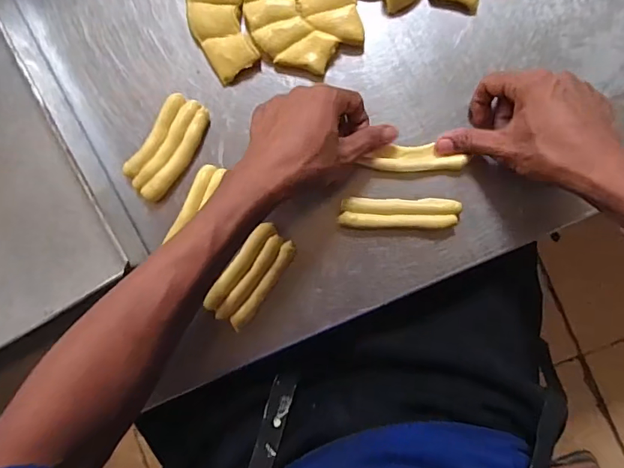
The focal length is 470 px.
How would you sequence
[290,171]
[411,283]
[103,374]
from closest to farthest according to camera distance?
[103,374], [290,171], [411,283]

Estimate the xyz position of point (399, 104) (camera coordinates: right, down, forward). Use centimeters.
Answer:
(8.3, -12.3, 44.3)

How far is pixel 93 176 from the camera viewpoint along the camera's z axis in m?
0.440

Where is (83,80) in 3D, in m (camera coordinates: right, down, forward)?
(-0.223, -0.150, 0.457)

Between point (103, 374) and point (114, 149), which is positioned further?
point (114, 149)

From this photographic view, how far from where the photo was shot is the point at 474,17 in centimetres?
44.2

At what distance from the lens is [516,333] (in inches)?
18.42

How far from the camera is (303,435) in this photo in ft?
1.514

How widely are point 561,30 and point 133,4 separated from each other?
1.345 ft

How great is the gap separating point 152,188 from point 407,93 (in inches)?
10.08

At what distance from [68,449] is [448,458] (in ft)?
1.050

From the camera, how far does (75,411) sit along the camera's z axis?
0.965 feet

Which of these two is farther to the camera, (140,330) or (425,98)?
(425,98)

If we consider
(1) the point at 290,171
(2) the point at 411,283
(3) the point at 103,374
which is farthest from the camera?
(2) the point at 411,283

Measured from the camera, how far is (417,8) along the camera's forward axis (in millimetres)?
445

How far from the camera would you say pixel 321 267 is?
0.440m

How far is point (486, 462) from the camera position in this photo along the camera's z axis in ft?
1.390

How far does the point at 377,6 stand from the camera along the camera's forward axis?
0.450m

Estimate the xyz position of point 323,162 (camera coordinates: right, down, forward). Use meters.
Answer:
(0.009, -0.056, 0.363)

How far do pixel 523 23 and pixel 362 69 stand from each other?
157 mm

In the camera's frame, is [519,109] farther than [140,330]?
Yes

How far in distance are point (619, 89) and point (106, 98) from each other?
48.5 centimetres

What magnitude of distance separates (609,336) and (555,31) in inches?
40.09
